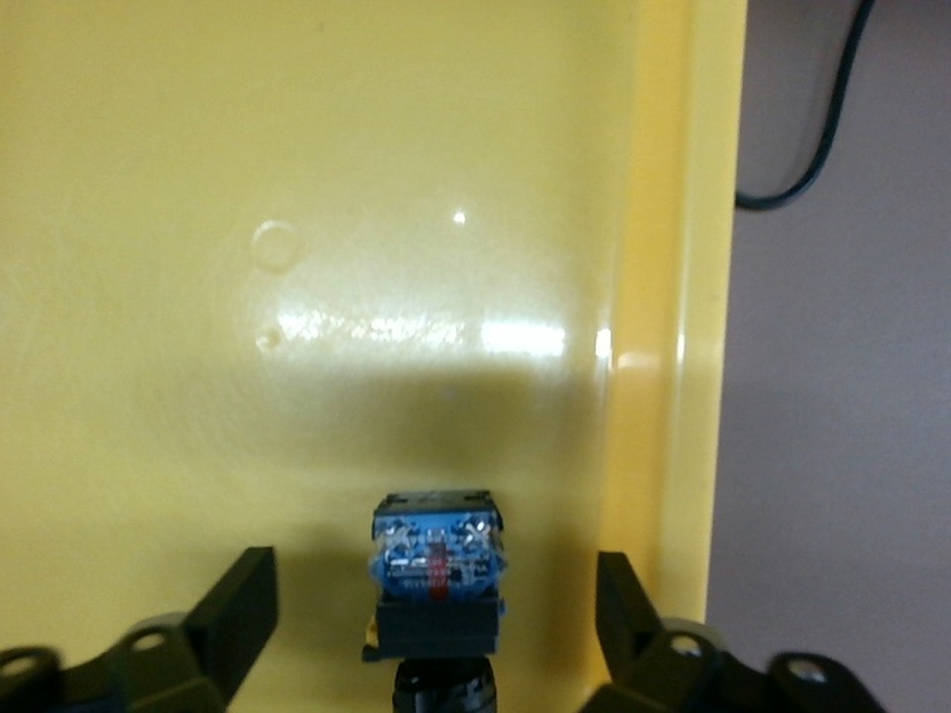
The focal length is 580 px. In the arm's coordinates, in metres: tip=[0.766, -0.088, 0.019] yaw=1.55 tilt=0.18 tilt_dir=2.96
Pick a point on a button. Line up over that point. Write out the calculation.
Button: at (436, 574)
Where the gripper would land: (441, 568)
Gap right in the picture: about -0.001 m
Gap up in the picture: about 0.001 m
Picture right, in the arm's axes = (cos(yaw), sin(yaw)) = (cos(1.55), sin(1.55)) = (0.021, 1.000)
Picture up, in the arm's axes = (-sin(yaw), cos(yaw)) = (-1.000, 0.021)
Move = gap right * picture right + gap up * picture up = -0.001 * (0.021, 1.000) + 0.001 * (-1.000, 0.021) = (-0.001, -0.001) m
New position = tip + move = (0.766, -0.088) + (-0.001, -0.001) = (0.765, -0.089) m
Length of the move = sqrt((-0.001)^2 + (-0.001)^2) = 0.001 m
Already lined up (within 0.02 m)? 0.001 < 0.02, so yes
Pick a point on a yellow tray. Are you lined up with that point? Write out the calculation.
Yellow tray: at (373, 223)
Where the gripper would land: (441, 568)
Gap right in the picture: about -0.020 m
Gap up in the picture: about 0.104 m
Picture right, in the arm's axes = (cos(yaw), sin(yaw)) = (cos(1.55), sin(1.55)) = (0.021, 1.000)
Picture up, in the arm's axes = (-sin(yaw), cos(yaw)) = (-1.000, 0.021)
Move = gap right * picture right + gap up * picture up = -0.020 * (0.021, 1.000) + 0.104 * (-1.000, 0.021) = (-0.104, -0.018) m
New position = tip + move = (0.766, -0.088) + (-0.104, -0.018) = (0.662, -0.106) m
Length of the move = sqrt((-0.104)^2 + (-0.018)^2) = 0.106 m
Lined up (within 0.02 m)? 0.106 >= 0.02, so no
